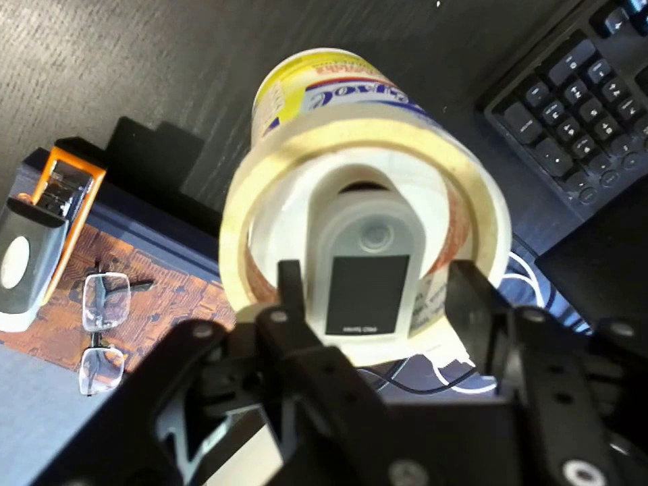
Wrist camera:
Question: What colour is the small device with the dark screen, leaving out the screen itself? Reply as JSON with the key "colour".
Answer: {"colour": "white"}

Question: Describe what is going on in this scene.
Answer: A gripper is positioned over a roll of tape, with a small pale device with a dark screen at its opening and a yellow-labelled container behind it. Around them on a dark desk are a keyboard, some cables, a pair of glasses and an orange and grey object.

Question: What's nearer the camera in this picture, the dark screen located at (366, 293) or the point at (383, 90)?
Answer: The dark screen located at (366, 293)

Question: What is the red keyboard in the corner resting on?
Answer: The keyboard is black; it's on a dark desk.

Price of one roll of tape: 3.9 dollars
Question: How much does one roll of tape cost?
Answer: 3.9 dollars

